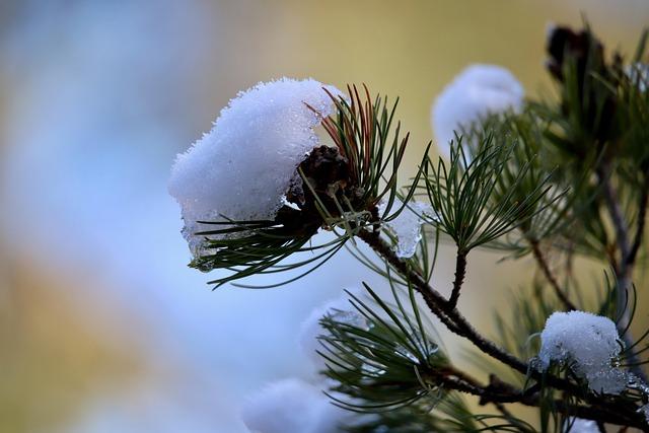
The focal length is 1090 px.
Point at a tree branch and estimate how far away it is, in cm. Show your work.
Position in the image: (458, 278)
Endpoints: (452, 307), (463, 253)
Apparent span = sqrt((463 - 452)^2 + (307 - 253)^2) = 55 px
Real span ≈ 2.8 cm
Depth = focal length * real span / apparent span = 1090 * 2.8 / 55 = 55.5 cm
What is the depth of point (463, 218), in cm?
55.8
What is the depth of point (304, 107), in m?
0.536
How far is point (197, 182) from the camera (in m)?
0.526
